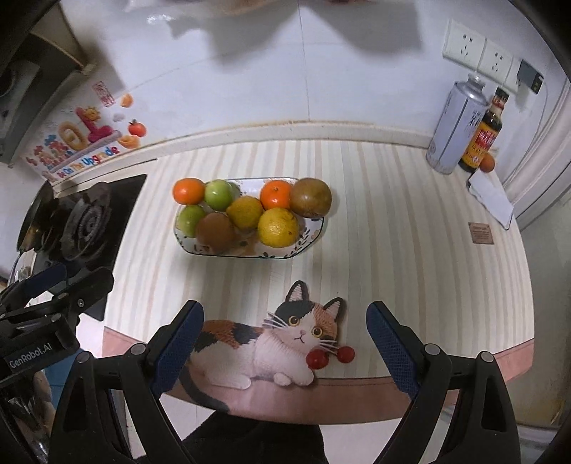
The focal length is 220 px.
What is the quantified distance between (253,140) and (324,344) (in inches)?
17.85

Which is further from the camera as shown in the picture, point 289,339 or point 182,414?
point 182,414

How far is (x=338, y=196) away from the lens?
0.40m

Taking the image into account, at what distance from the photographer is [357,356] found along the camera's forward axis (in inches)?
11.28

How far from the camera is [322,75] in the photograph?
0.32 m

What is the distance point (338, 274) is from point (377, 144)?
1.064 feet

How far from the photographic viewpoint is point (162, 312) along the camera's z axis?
1.144ft

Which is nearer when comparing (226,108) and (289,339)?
(289,339)

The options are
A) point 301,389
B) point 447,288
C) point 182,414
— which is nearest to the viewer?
point 301,389

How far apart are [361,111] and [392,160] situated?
127 mm

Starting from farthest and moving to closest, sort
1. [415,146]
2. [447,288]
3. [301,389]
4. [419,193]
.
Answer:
1. [415,146]
2. [419,193]
3. [447,288]
4. [301,389]

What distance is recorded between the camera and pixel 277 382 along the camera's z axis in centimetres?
28.5

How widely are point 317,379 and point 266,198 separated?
296 millimetres

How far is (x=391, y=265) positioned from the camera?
335mm

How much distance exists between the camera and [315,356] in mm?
275

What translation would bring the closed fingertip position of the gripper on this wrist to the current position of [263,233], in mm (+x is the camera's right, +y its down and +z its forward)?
(-32, -50, 197)

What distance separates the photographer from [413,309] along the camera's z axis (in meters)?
0.30

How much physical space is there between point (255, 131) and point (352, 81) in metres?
0.24

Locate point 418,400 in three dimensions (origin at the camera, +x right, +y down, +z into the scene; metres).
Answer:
(0.040, 0.047, 0.044)

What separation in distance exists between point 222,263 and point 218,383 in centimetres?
20.5

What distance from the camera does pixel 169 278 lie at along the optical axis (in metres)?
0.37

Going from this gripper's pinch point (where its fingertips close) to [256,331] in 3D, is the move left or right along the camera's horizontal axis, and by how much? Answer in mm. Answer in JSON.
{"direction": "left", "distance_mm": 44}

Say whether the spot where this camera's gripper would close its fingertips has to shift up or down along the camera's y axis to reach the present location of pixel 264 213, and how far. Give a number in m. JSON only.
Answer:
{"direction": "up", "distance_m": 0.080}

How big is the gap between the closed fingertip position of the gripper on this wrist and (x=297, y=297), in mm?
212

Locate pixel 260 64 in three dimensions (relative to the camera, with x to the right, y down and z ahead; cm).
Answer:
(-4.4, -32.9, 30.8)

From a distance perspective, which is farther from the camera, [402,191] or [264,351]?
[402,191]

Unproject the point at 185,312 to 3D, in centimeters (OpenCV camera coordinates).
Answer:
(-4.7, 3.3, 9.3)
